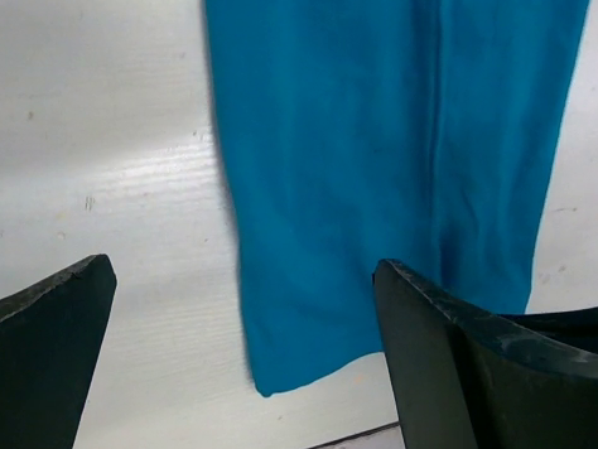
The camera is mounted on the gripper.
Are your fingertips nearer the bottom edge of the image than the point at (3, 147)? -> Yes.
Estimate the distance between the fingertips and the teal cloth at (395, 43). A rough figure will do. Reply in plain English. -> Straight-line range from the fingertips to the teal cloth at (395, 43): 150 millimetres.
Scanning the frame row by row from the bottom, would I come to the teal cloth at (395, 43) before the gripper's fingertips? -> No.
